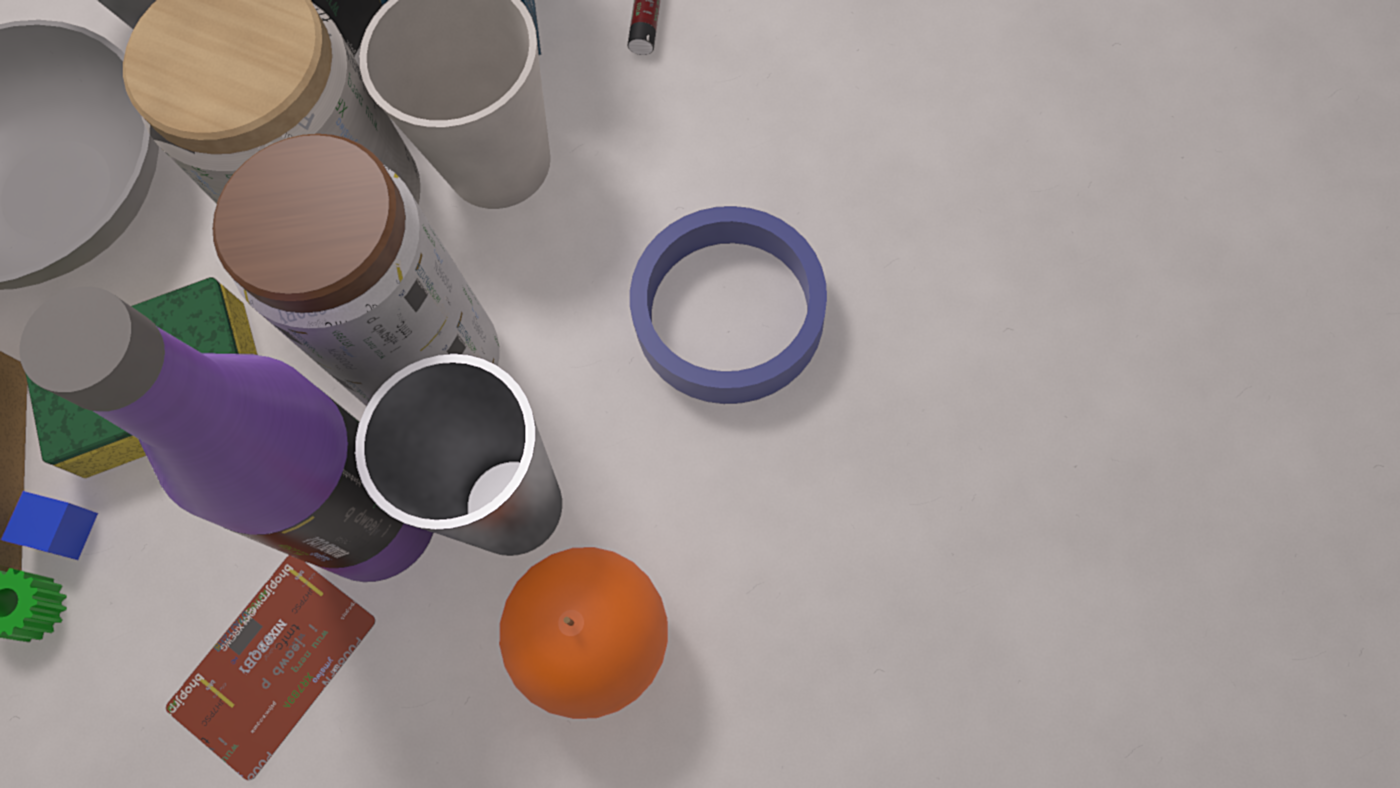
Give me the range from the camera to point (84, 723). A rough figure will do.
48 cm
Under 60 cm from the camera, the jar at (345, 262)?
Yes
From the cup at (461, 80), how far is the jar at (345, 262)? A rough figure will do.
20 cm
What's the as-the-crow-flies distance from the gear at (28, 605) to point (753, 324)? A rough figure will do.
35 cm
Tell me how far it is between point (422, 524) and point (1079, 288). A rough figure will do.
33 cm
